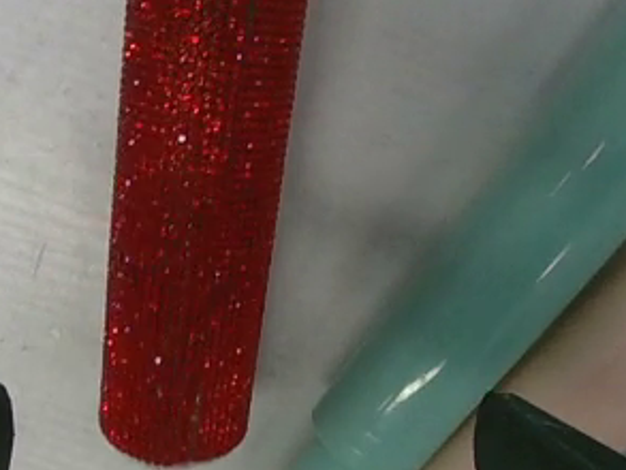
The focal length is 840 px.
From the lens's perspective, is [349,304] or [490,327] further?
[349,304]

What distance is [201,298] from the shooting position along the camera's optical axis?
0.623ft

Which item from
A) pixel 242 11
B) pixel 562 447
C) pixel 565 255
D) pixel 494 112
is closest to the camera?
pixel 562 447

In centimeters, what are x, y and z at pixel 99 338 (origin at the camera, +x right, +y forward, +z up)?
(-5.9, 23.0, -2.9)

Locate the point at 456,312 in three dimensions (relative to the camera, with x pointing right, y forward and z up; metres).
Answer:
(0.033, 0.200, -0.019)

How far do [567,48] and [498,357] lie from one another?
76 millimetres

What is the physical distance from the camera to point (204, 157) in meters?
0.18

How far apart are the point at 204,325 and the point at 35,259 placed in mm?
60

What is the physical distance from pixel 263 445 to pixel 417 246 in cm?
7.3

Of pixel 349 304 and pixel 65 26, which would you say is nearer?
pixel 65 26

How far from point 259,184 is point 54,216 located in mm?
65

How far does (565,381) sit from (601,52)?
7.6cm

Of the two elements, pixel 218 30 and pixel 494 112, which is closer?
pixel 218 30

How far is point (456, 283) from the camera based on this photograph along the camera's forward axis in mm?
200

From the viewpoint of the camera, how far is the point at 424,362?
203 mm

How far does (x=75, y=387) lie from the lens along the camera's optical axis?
23.4 centimetres

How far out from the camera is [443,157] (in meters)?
0.22

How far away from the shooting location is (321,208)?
220mm

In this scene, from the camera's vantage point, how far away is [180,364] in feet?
0.64

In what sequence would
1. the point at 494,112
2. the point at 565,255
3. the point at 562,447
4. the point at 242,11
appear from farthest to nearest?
the point at 494,112
the point at 565,255
the point at 242,11
the point at 562,447

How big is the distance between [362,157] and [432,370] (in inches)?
2.22

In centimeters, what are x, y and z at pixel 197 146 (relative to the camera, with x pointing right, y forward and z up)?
(-2.5, 17.9, 1.9)

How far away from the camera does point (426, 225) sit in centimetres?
22.2
